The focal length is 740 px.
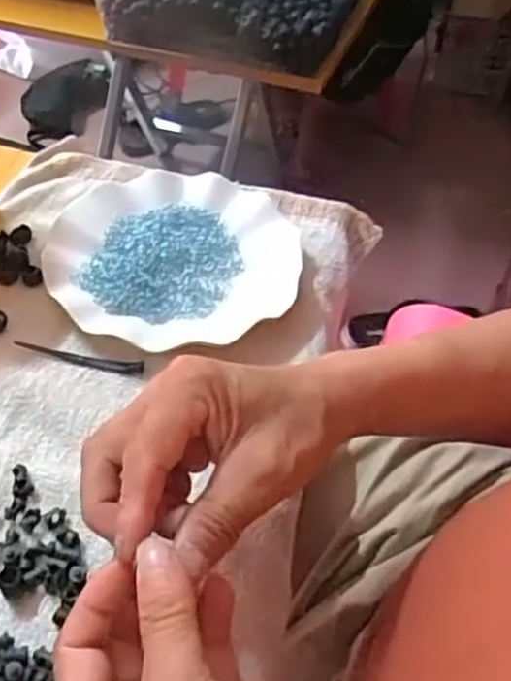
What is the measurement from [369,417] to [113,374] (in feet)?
0.57

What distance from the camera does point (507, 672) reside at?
0.32m

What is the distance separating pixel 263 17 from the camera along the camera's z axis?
2.424 ft

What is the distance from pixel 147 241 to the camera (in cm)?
54.6

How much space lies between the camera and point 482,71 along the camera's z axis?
5.664 feet

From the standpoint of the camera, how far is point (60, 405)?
17.94 inches

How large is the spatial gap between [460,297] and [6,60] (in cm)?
123.1

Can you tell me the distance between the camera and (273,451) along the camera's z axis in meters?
0.33

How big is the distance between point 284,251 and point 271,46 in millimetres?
329

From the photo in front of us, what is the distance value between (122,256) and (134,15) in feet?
1.25

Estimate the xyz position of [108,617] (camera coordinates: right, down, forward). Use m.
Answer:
(-0.064, 0.114, 0.319)

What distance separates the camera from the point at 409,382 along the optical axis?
39.4 cm

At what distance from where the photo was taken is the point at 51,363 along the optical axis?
18.79 inches

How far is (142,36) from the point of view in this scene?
2.586ft

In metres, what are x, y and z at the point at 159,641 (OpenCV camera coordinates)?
(-0.038, 0.107, 0.282)

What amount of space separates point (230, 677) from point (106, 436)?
11.3 centimetres

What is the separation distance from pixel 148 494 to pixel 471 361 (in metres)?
0.19

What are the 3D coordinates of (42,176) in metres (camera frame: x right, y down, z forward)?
(-0.181, -0.140, 0.588)
